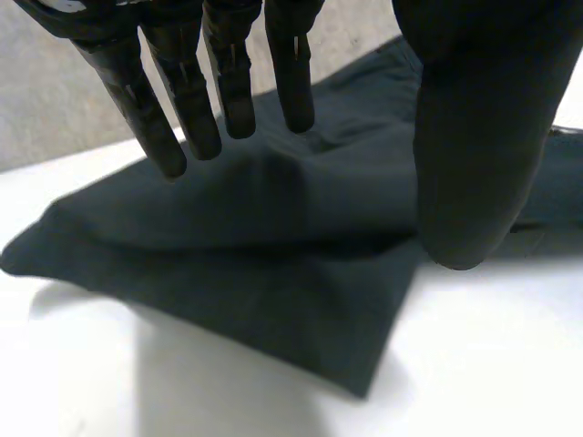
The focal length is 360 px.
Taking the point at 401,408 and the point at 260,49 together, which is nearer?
the point at 401,408

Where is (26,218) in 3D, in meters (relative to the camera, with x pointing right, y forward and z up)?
(-0.316, 0.422, 0.003)

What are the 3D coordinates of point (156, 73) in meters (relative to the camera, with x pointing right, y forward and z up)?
(-0.232, 0.605, 0.253)

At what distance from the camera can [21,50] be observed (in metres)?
0.533

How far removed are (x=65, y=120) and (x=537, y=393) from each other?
70.1 cm

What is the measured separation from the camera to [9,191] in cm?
50.9

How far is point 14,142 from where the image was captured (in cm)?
57.8

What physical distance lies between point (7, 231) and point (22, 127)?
26.6 centimetres

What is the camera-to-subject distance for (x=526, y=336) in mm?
232

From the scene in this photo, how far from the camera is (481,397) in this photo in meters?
0.210

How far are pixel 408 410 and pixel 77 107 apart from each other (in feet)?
2.111

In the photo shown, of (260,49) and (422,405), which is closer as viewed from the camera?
(422,405)

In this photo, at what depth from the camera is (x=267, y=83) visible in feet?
2.234

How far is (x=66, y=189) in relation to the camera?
1.594 ft

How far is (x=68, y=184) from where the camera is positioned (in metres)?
0.501

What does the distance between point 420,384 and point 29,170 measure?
645mm

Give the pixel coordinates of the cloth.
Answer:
[273,263]
